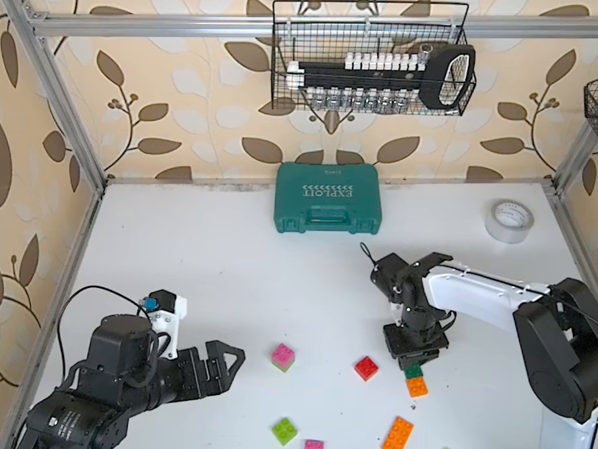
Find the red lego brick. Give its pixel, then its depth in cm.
(366, 368), 90.5 cm
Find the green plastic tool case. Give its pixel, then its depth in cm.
(309, 198), 114.1 cm
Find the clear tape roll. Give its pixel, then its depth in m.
(507, 220), 1.143 m
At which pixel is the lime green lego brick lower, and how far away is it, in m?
(284, 431), 0.835 m
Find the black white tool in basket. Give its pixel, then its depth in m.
(441, 76), 0.848 m
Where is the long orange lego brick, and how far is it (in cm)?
(395, 440), 82.9 cm
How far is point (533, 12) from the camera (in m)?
0.922
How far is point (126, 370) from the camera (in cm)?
54.0
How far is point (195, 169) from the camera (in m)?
1.245
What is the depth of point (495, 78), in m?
1.033
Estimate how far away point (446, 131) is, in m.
1.141
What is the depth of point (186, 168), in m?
1.242
